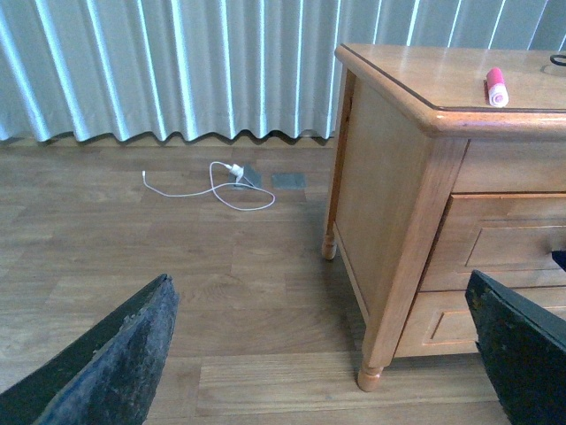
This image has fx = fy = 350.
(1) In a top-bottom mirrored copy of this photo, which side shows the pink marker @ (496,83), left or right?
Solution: Right
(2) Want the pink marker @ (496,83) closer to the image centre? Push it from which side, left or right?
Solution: Right
